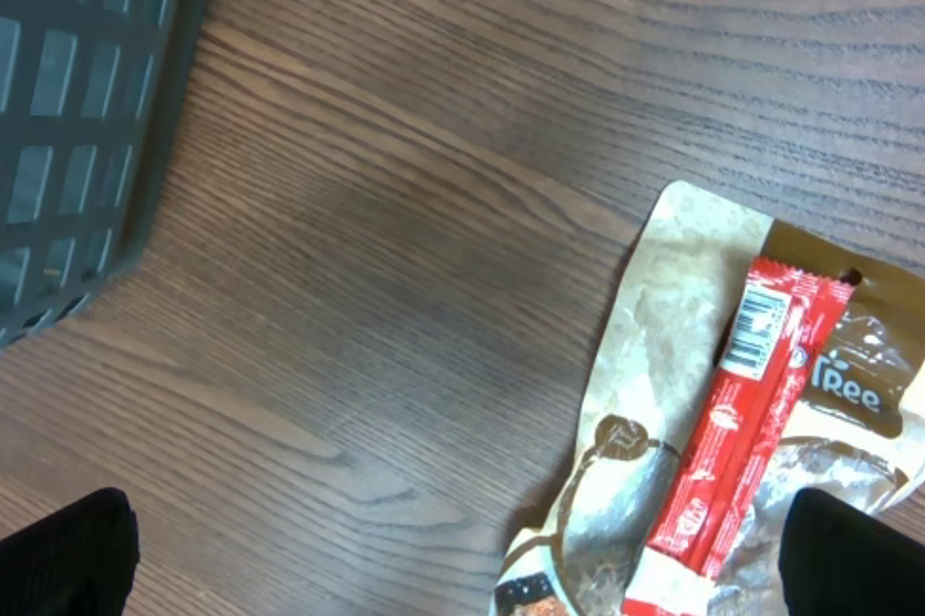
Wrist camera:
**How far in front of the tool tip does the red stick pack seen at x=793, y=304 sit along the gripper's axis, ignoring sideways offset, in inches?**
That'd be 4.8in.

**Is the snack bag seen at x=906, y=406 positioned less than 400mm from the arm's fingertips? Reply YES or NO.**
YES

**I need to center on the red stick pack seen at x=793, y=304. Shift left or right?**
Right, judging by the image.

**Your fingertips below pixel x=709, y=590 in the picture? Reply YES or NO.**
NO.

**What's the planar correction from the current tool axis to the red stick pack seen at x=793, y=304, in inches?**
It's 4.8in right and 0.9in down in the gripper's frame.

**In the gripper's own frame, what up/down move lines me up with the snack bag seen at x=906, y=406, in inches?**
In the gripper's frame, the vertical correction needed to align with the snack bag seen at x=906, y=406 is 2.4in down.

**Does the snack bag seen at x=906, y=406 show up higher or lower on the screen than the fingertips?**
The snack bag seen at x=906, y=406 is higher in the image.

